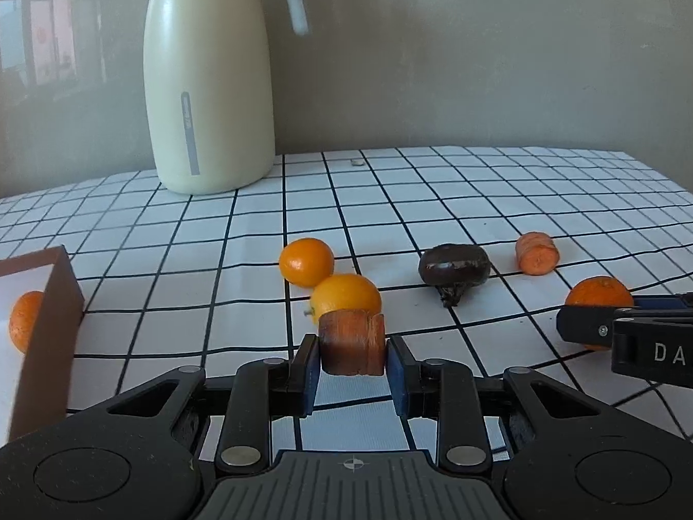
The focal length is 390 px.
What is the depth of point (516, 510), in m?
0.045
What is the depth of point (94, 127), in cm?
40.6
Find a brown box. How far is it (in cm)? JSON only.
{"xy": [43, 334], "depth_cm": 14.3}
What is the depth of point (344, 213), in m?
0.325
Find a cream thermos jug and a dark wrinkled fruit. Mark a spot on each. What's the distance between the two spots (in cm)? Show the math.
Cream thermos jug: at (207, 102), depth ≈ 30.9 cm
Dark wrinkled fruit: at (451, 265), depth ≈ 21.6 cm
Difference across the image ≈ 23.4 cm
Depth difference = 30.9 − 21.6 = 9.3 cm
Total distance = √(difference across the image² + depth difference²) = √(23.4² + 9.3²) = 25.2 cm
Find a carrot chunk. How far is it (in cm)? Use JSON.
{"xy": [351, 342], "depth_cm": 14.0}
